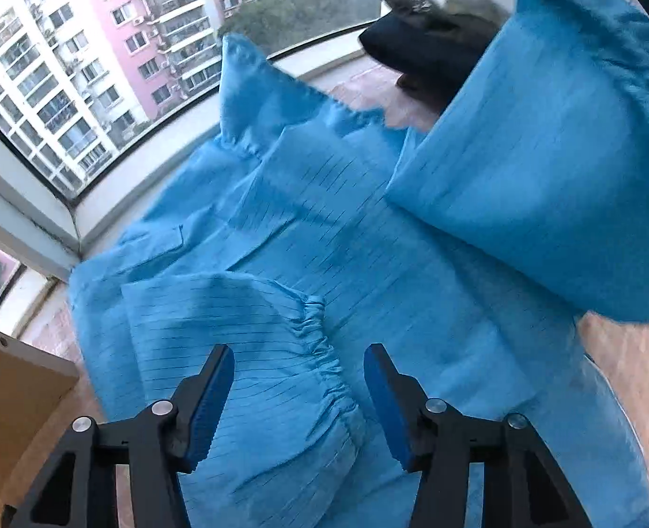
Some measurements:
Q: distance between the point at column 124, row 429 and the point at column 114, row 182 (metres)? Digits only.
0.222

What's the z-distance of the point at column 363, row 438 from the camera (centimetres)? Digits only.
13.3

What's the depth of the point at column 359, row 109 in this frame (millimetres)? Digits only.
230

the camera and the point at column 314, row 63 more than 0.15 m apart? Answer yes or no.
yes

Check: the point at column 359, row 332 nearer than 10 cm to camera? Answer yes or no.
no

